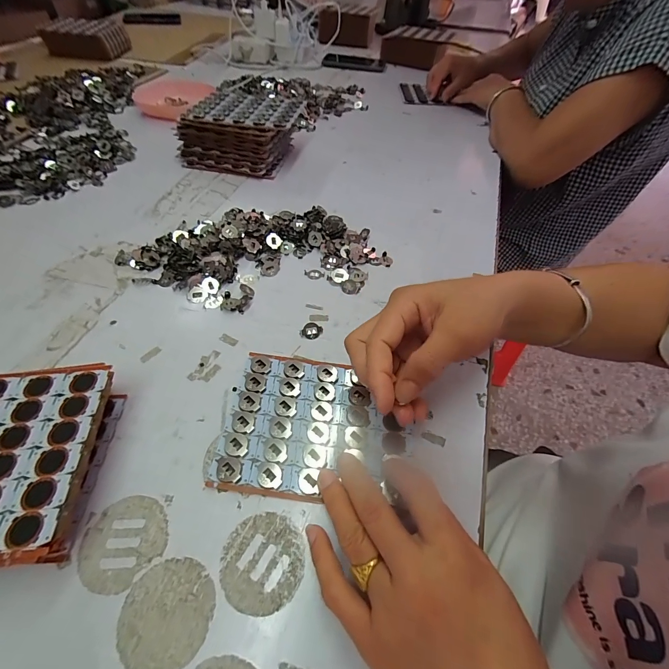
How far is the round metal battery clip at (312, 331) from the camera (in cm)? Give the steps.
Endpoints: (300, 331), (323, 331)
Physical span ~ 2.2 cm
Apparent span = 323 - 300 = 23 px
Focal length ~ 330 px
Depth = focal length * physical span / apparent span = 330 * 2.2 / 23 = 31.6 cm
